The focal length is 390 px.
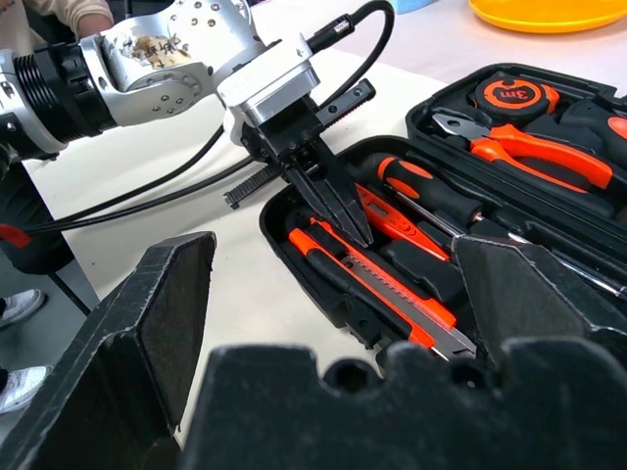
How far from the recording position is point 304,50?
0.203 m

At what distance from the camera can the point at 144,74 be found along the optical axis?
0.773ft

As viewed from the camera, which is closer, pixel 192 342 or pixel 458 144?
pixel 192 342

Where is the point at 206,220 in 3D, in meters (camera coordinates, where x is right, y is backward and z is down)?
(-0.083, -0.315, -0.009)

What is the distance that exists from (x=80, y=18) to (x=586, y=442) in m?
0.900

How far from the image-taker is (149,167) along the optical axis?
0.383m

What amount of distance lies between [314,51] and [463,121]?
14.8cm

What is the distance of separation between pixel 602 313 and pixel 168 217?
0.314 m

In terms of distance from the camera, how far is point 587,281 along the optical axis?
0.207 m

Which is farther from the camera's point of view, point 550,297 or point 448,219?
point 448,219

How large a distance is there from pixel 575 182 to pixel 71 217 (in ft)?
1.308

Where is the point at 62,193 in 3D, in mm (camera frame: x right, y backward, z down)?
(-247, -386, -39)

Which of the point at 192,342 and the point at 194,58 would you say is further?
the point at 194,58

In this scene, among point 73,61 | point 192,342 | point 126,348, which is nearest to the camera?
point 126,348

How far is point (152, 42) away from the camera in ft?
0.775

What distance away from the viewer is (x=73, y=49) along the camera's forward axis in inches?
9.29

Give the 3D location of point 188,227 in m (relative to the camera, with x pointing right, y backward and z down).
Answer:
(-0.097, -0.314, -0.003)

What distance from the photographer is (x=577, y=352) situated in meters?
0.052

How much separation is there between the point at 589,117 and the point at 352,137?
181 mm

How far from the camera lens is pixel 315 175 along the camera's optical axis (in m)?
0.250

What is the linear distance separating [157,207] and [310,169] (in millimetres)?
162

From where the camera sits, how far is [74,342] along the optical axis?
0.058 metres

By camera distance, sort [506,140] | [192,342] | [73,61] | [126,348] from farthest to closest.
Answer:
[506,140]
[73,61]
[192,342]
[126,348]
